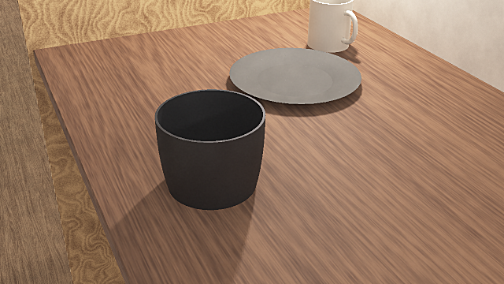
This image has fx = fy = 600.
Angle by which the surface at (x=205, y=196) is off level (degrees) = 81
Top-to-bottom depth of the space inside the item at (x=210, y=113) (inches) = 4.0
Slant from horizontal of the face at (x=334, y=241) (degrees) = 0
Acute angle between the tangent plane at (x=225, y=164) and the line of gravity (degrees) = 3
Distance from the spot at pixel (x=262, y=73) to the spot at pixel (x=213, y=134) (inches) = 11.6
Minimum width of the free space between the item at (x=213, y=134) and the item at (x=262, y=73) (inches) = 6.5
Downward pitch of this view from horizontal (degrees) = 31
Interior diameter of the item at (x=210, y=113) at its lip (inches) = 5.3
